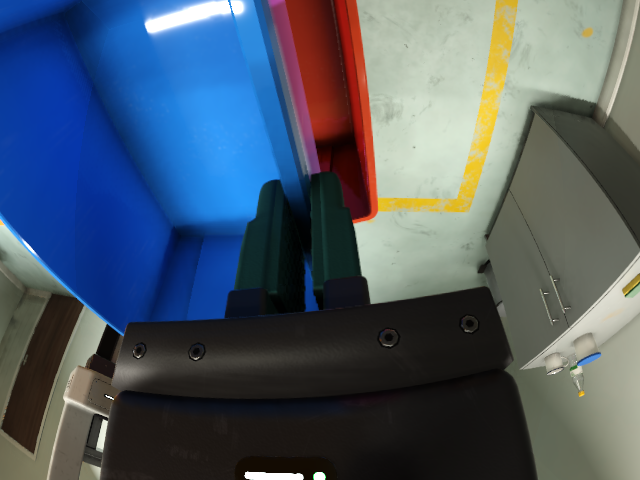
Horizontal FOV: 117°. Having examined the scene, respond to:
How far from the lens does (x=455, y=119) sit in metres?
1.247

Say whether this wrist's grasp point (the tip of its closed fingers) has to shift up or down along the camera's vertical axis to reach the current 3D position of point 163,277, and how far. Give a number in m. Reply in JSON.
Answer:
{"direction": "down", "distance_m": 0.052}

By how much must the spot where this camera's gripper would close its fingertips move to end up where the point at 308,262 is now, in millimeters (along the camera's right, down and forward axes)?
(0, 22, 5)

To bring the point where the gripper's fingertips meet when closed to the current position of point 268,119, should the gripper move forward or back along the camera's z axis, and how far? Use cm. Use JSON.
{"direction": "back", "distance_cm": 4.6}

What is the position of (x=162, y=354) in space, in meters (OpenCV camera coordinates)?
(-0.038, 0.028, 0.066)

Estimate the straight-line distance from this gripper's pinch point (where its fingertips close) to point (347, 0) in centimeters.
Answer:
16.4

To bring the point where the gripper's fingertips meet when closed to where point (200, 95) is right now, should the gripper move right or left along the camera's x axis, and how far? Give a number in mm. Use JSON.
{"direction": "left", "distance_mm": 86}

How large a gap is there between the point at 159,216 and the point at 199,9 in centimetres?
21.2

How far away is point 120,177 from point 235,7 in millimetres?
244

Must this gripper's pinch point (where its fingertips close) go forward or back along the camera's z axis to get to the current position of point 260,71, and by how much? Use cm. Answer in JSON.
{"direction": "back", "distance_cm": 5.7}

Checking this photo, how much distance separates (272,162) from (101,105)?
16.6cm

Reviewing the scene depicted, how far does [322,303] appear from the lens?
8.7 cm

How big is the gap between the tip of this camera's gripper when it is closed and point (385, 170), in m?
1.446

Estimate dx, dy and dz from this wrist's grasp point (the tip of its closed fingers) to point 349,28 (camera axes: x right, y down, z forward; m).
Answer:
(0.027, -0.142, 0.060)

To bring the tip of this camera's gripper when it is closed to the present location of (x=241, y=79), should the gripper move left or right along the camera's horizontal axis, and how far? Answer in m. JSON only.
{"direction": "left", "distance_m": 0.051}

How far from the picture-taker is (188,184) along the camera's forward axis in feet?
0.915

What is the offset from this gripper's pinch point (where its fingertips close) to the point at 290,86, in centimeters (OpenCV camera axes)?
(-0.9, -6.4, 1.0)

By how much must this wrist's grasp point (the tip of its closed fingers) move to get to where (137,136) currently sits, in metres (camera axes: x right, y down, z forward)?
(-0.159, -0.081, 0.107)

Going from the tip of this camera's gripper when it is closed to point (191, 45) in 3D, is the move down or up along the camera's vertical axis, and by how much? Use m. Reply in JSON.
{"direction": "up", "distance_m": 0.126}

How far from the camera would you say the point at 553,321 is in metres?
0.984
